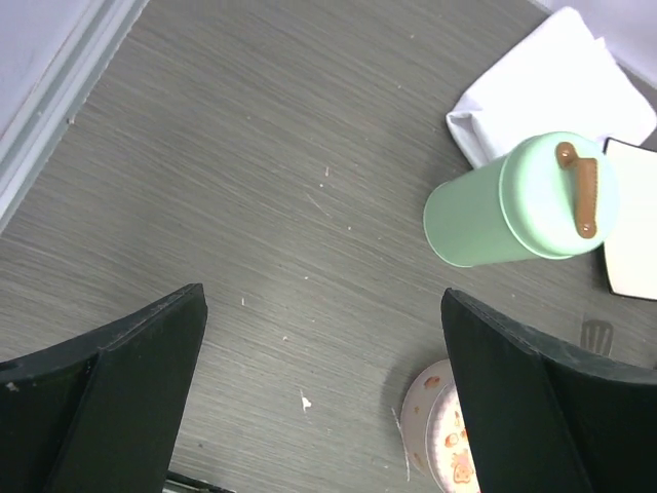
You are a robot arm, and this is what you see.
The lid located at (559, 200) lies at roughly 0.326 meters from the camera.
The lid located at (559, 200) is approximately 0.100 meters in width.
